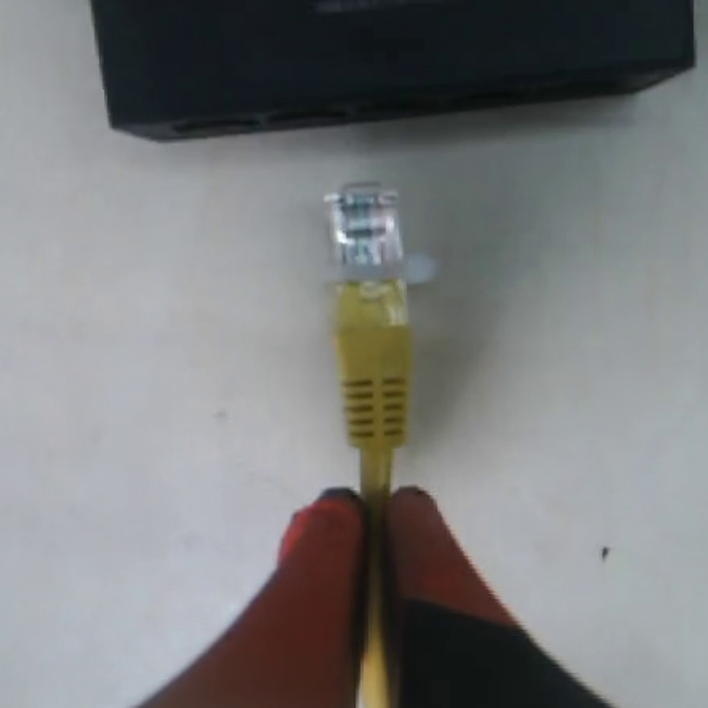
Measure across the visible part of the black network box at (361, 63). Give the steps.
Real size ≈ 8.1 cm
Edges: (103, 63), (692, 63)
Size in the image = 692 − 103 = 589 px
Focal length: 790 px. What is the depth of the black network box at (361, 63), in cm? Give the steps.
Distance from the camera = focal length × real size / size in the image = 790 × 8.1 / 589 = 10.9 cm
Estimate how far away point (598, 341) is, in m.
0.132
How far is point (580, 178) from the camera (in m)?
0.127
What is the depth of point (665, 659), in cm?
14.2
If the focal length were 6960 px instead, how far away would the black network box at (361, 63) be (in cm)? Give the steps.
Distance from the camera = focal length × real size / size in the image = 6960 × 8.1 / 589 = 95.7 cm
